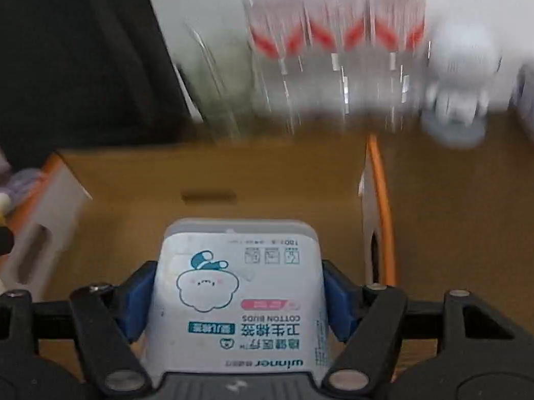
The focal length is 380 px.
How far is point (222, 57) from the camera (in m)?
0.423
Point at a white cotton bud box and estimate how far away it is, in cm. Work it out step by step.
Pixel: (237, 291)
Edge pixels: (151, 300), (326, 299)
Size in pixels = √((326 − 151)² + (300 − 299)²) = 175 px
Actual size ≈ 5.4 cm
Depth = focal length × actual size / size in pixels = 380 × 5.4 / 175 = 11.7 cm
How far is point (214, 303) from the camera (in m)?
0.110
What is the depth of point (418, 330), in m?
0.083
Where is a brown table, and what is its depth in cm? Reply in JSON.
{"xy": [493, 199], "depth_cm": 31.6}
